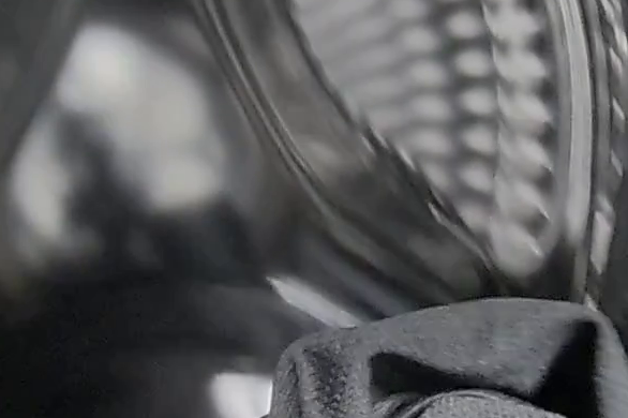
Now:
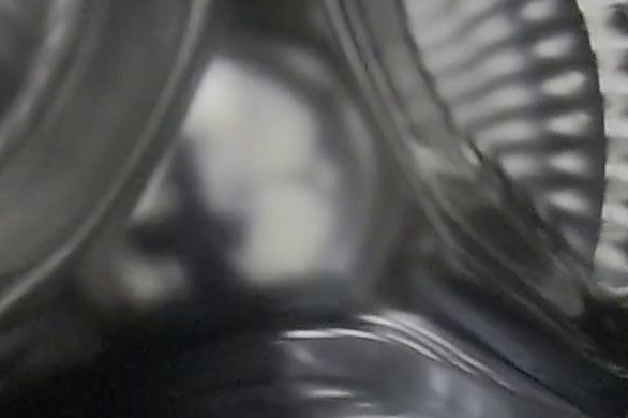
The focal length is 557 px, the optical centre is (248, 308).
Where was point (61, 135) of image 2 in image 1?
out of view
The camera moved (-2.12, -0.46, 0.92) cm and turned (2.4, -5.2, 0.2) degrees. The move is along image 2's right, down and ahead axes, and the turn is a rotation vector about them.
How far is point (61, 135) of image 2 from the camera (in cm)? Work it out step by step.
Same point in image 1: out of view, so can't triangulate
Depth by eye ≈ 14.7 cm
